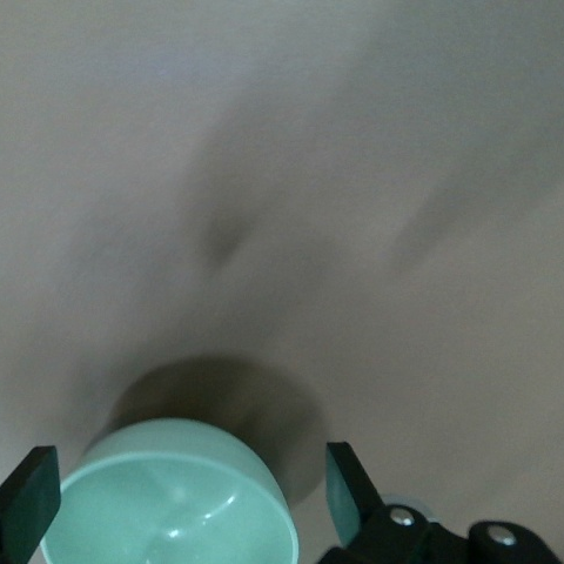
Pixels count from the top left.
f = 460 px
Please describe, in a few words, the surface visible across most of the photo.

A plain, smooth greyish surface

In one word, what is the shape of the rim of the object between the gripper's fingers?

Round

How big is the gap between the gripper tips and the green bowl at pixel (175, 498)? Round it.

13 cm

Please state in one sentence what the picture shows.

The picture shows a pale green bowl between the black fingers of a gripper, above a plain greyish surface marked by soft shadows.

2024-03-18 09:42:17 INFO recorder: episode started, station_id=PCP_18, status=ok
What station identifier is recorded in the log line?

PCP_18

